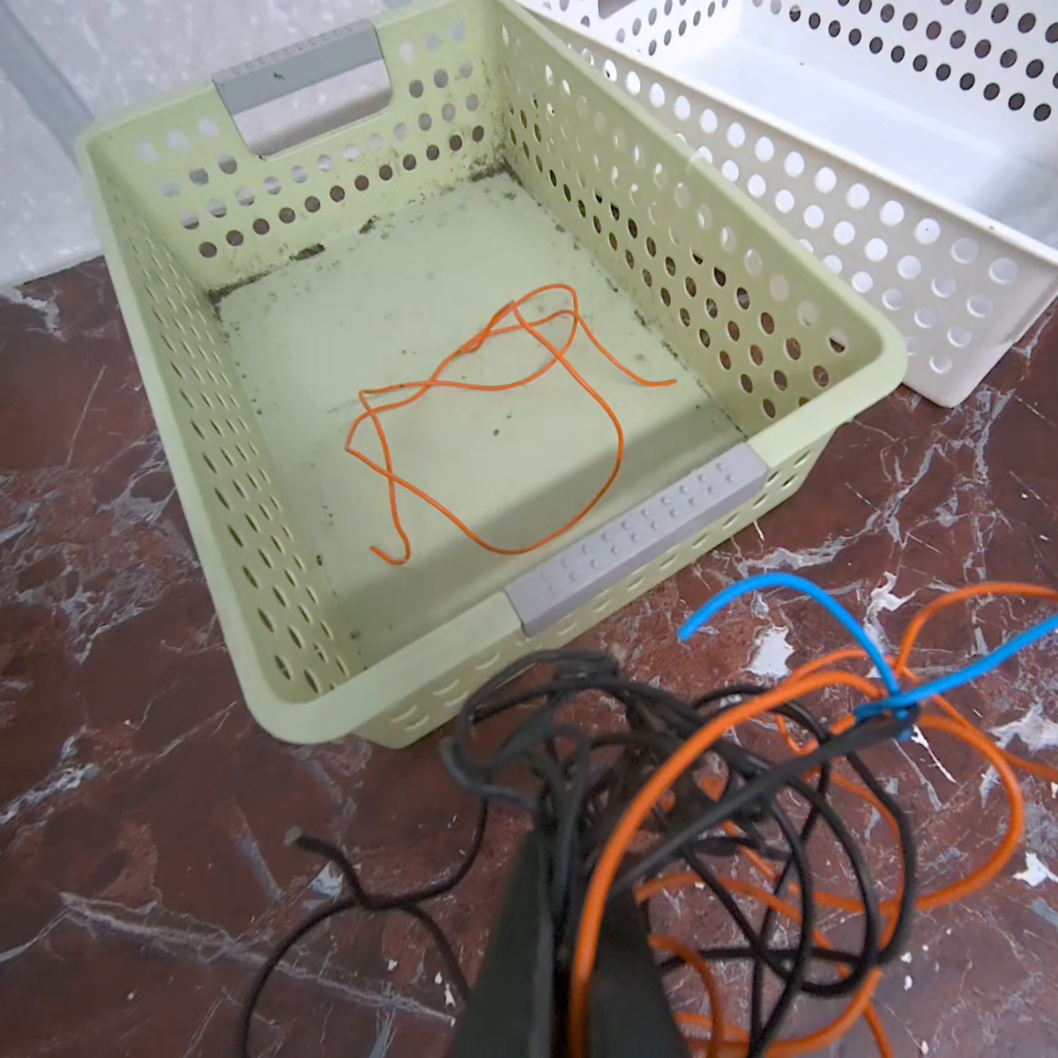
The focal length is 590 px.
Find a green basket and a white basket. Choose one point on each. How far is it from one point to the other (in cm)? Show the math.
Green basket: at (307, 270), depth ~ 33.3 cm
White basket: at (972, 148), depth ~ 35.1 cm
Offset across the image ~ 39.2 cm
Depth offset = 35.1 - 33.3 = 1.8 cm
Total distance = sqrt(offset across the image**2 + depth offset**2) = sqrt(39.2**2 + 1.8**2) = 39.2 cm
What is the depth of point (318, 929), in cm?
19.4
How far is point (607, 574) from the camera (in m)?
0.155
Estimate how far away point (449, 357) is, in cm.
29.6
